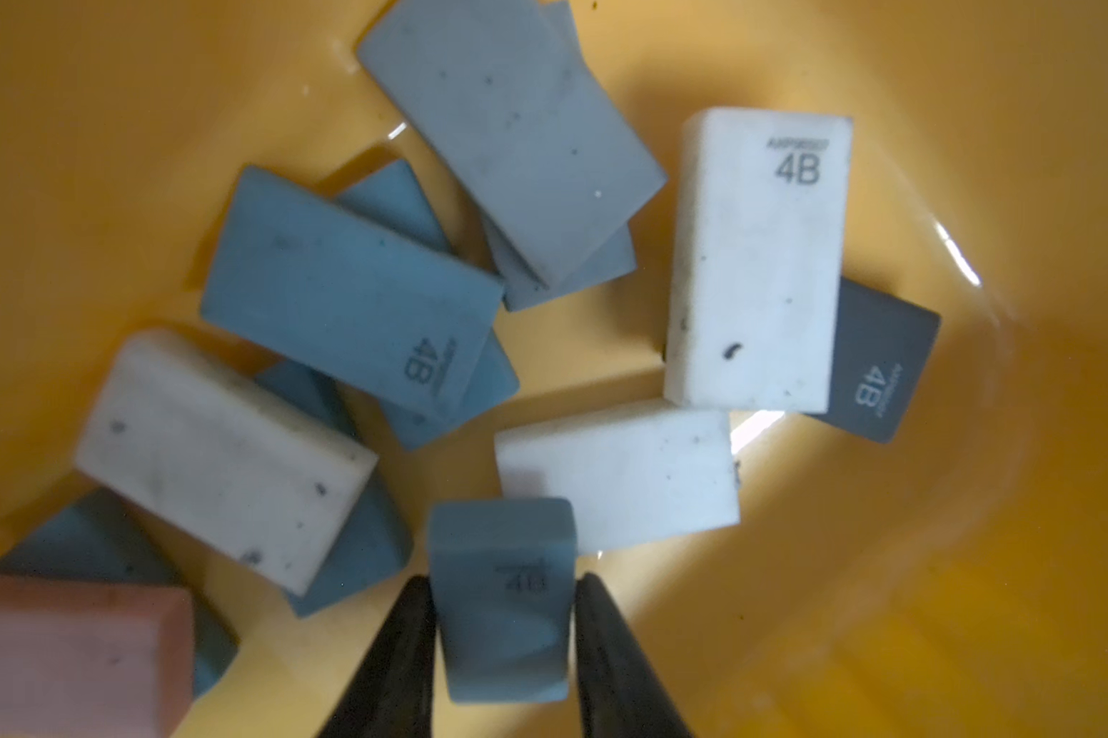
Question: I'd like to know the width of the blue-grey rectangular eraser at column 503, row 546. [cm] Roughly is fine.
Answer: approximately 2 centimeters

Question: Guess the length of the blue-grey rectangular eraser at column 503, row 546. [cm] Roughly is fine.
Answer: approximately 4 centimeters

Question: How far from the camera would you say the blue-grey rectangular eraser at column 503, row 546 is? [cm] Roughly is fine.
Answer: approximately 8 centimeters

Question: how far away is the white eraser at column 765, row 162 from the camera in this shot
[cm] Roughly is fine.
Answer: approximately 8 centimeters

